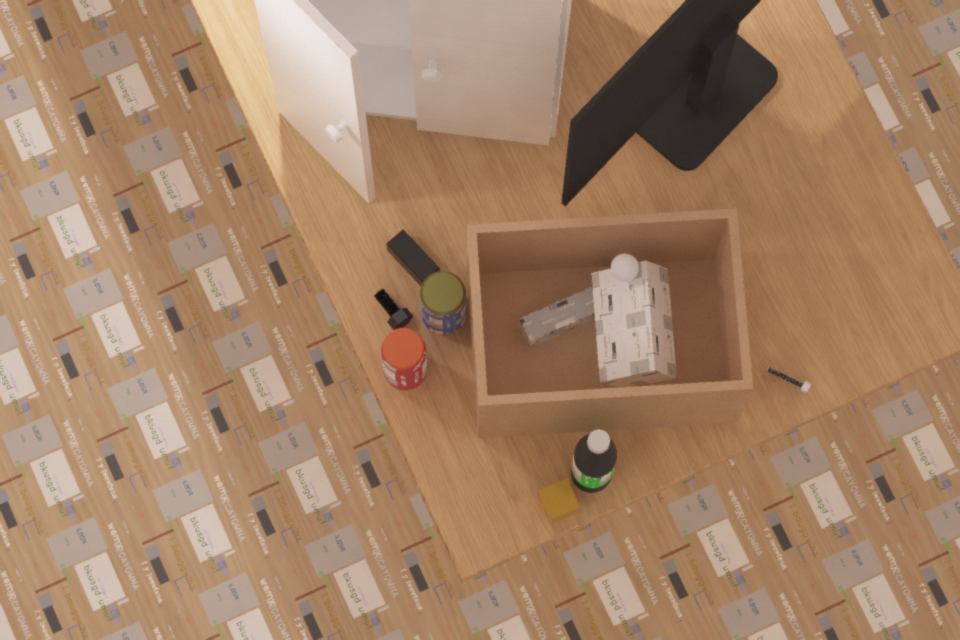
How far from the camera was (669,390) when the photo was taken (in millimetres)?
3656

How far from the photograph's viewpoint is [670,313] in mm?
3809

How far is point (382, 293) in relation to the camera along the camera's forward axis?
389.2cm

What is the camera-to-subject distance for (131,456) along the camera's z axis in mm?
4629

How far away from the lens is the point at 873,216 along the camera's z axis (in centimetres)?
394.8

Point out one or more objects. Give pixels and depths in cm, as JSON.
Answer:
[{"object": "cube", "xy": [558, 501], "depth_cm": 379.3}, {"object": "can", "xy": [443, 302], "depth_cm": 378.7}]

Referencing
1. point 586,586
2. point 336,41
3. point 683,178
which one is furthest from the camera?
point 586,586

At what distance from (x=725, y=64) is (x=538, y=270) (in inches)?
16.08

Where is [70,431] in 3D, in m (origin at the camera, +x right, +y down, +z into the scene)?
(-0.717, 0.195, 4.639)

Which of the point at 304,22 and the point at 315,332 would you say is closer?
the point at 304,22

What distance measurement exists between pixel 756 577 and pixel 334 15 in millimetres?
1423

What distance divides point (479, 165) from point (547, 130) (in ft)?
0.418

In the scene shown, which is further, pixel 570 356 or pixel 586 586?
pixel 586 586

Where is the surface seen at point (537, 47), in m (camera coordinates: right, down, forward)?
(0.077, -0.367, 3.570)

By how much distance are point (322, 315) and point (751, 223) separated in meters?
1.022

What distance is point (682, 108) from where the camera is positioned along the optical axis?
3978 millimetres

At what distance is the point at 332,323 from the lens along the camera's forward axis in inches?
184.61

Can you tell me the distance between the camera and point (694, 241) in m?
3.824
